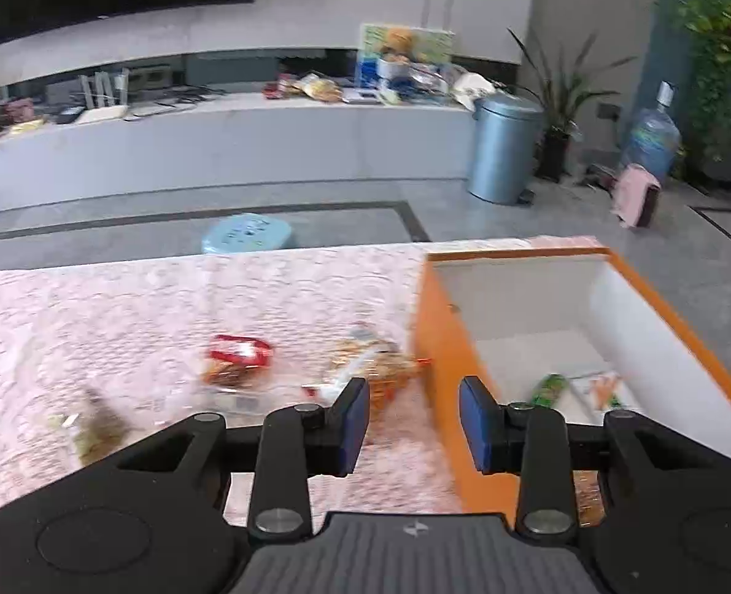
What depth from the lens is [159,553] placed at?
0.181ft

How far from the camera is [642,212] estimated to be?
5.026ft

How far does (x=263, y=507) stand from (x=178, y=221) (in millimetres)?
1550

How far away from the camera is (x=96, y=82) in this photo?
4.785 feet

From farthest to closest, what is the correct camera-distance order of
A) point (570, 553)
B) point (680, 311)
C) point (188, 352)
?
point (680, 311), point (188, 352), point (570, 553)

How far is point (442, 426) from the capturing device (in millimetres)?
363

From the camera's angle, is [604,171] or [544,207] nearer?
[544,207]

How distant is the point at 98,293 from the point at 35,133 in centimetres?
140.1

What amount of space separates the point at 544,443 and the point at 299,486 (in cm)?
4.8

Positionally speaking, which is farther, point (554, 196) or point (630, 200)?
point (554, 196)

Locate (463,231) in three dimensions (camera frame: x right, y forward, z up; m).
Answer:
(0.326, 1.497, 0.220)

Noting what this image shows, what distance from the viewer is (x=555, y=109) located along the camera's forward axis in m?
1.81

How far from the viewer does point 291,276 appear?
0.55 metres

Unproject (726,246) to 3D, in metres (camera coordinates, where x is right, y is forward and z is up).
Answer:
(1.624, 1.596, 0.219)

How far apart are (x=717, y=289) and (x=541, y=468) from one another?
1768 millimetres

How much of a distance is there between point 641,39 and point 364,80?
148.0 cm

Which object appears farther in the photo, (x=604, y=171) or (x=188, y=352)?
(x=604, y=171)

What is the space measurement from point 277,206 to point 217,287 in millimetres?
1091

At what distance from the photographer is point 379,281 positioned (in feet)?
1.80

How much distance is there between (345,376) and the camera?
14.36 inches

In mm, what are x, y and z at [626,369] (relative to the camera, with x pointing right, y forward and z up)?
(268, 415, -78)

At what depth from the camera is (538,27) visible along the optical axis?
1.72 metres

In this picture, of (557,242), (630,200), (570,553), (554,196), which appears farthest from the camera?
(554,196)
